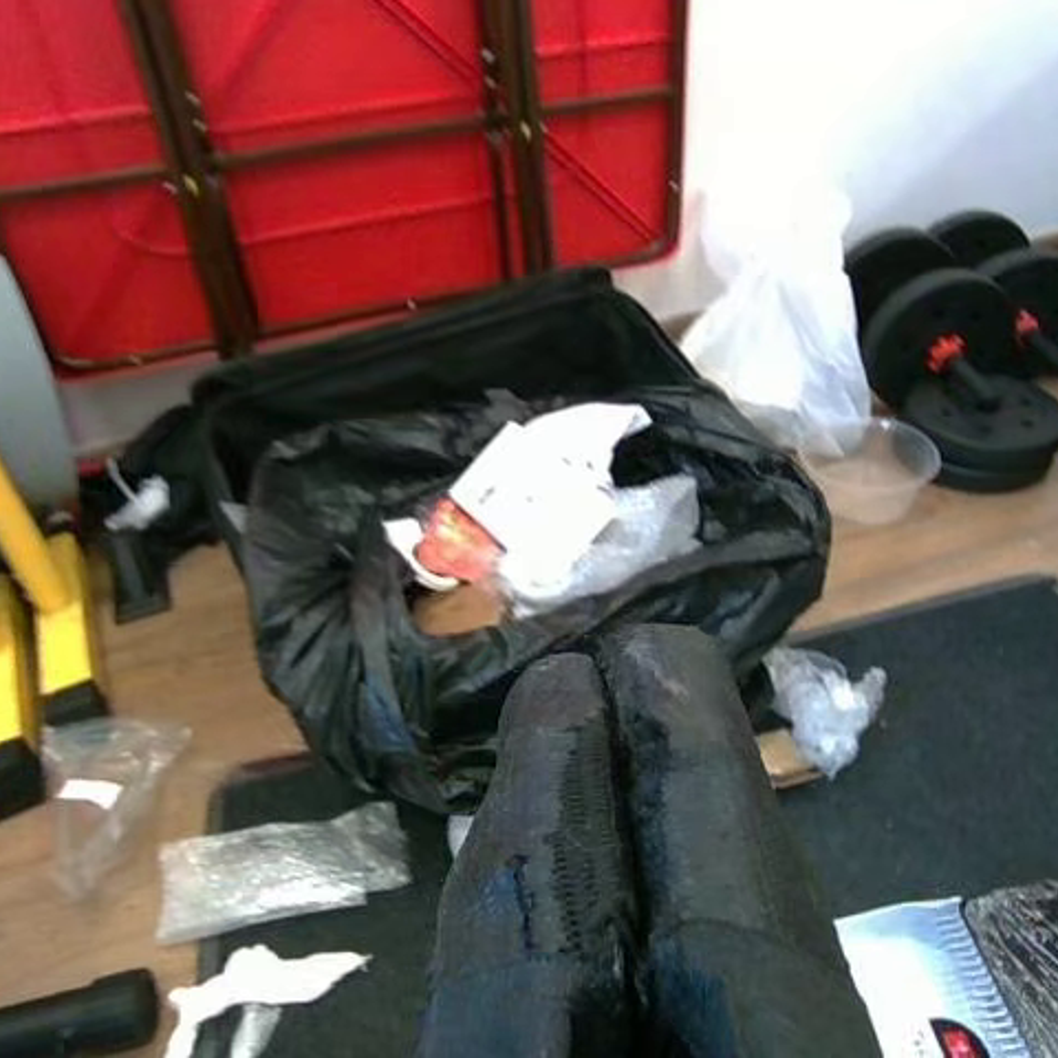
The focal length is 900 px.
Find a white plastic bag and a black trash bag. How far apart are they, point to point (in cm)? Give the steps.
White plastic bag: pixel (776, 342), depth ≈ 122.8 cm
Black trash bag: pixel (389, 699), depth ≈ 66.6 cm
Gap across the image ≈ 57.2 cm
Depth gap = 122.8 - 66.6 = 56.2 cm
Total distance = √(gap across the image² + depth gap²) = √(57.2² + 56.2²) = 80.2 cm
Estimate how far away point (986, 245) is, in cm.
137.1
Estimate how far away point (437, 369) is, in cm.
95.8
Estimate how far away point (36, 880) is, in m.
0.810
